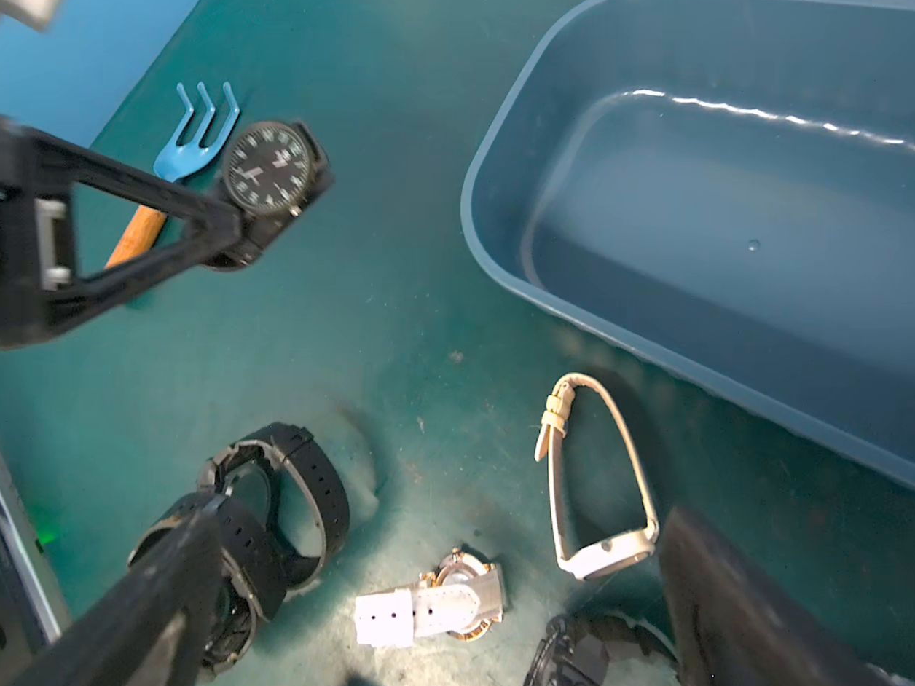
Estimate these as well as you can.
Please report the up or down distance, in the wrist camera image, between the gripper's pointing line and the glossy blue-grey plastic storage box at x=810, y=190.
15 millimeters up
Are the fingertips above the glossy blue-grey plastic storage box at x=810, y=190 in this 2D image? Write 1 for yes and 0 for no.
0
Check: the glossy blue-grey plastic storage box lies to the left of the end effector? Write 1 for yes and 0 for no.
0
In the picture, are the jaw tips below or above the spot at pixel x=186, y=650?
above
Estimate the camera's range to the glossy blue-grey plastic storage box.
around 238 millimeters
